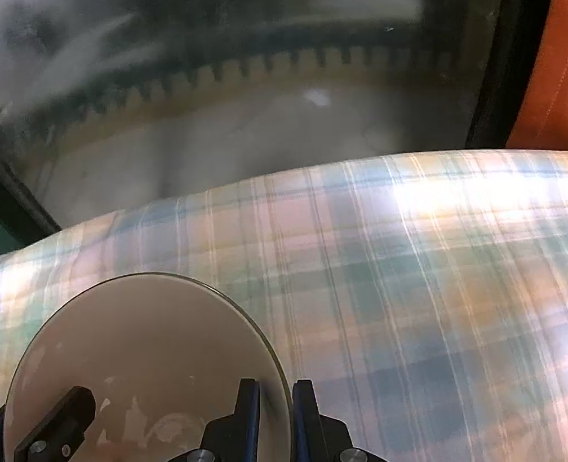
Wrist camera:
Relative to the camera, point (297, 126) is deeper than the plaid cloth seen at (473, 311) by 24.8 centimetres.
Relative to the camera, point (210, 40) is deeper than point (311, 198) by 8.9 centimetres.
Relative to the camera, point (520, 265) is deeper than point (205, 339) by 8.7 centimetres.
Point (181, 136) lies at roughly 42.3 centimetres from the camera.
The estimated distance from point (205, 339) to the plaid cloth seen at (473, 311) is 16.3 centimetres.
